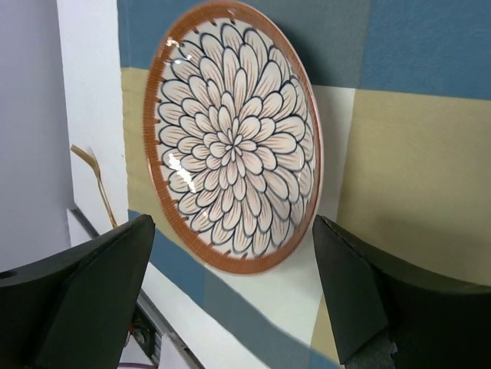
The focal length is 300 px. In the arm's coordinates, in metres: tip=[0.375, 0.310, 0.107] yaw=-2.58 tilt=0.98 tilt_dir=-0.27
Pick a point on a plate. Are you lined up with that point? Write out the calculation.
Plate: pixel (232, 134)
Going straight down, the gripper lands at: (312, 198)
Error right in the image ~ -0.085 m
Error up in the image ~ 0.038 m
Image right, in the arm's axes = (cos(yaw), sin(yaw)) = (cos(-2.58), sin(-2.58)) = (-0.846, -0.533)
Image up, in the arm's axes = (-sin(yaw), cos(yaw)) = (0.533, -0.846)
Move = error right * image right + error up * image up = -0.085 * (-0.846, -0.533) + 0.038 * (0.533, -0.846) = (0.092, 0.013) m
Target = tip + move = (0.375, 0.310) + (0.092, 0.013) = (0.467, 0.323) m
Distance to move = sqrt(0.092**2 + 0.013**2) = 0.093 m
Lined up (within 0.02 m)? 0.093 >= 0.02, so no
